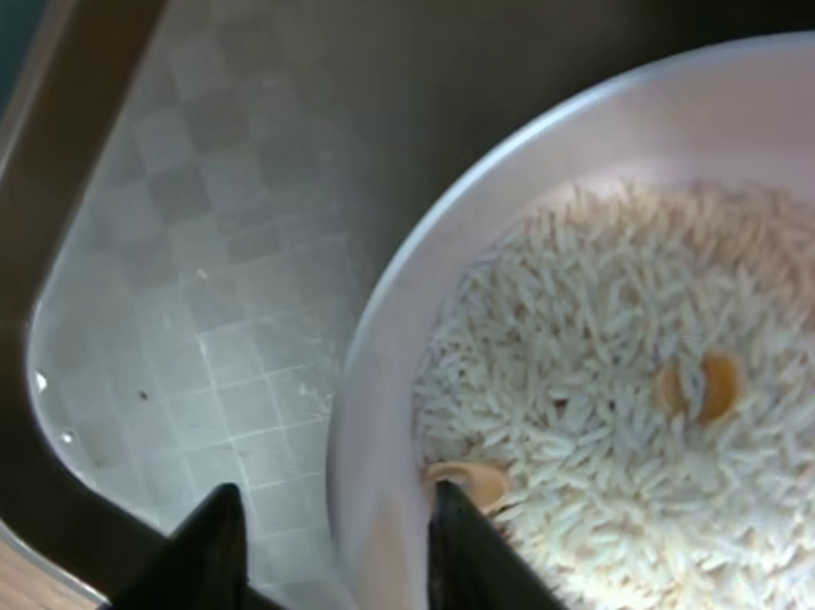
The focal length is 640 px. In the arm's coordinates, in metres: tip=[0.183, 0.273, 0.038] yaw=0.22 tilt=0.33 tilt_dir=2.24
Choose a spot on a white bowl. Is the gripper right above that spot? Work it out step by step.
White bowl: pixel (385, 444)
Going straight down, the gripper lands at: (337, 510)
Error right in the image ≈ 0.007 m
Error up in the image ≈ 0.008 m
Image right, in the arm's axes = (cos(yaw), sin(yaw)) = (cos(0.22), sin(0.22)) = (0.976, 0.218)
Image up, in the arm's axes = (-sin(yaw), cos(yaw)) = (-0.218, 0.976)
Move = error right * image right + error up * image up = 0.007 * (0.976, 0.218) + 0.008 * (-0.218, 0.976) = (0.005, 0.009) m
New position = tip + move = (0.183, 0.273) + (0.005, 0.009) = (0.188, 0.282) m
Length of the move = sqrt(0.005^2 + 0.009^2) = 0.010 m
Lined up (within 0.02 m)? 0.010 < 0.02, so yes
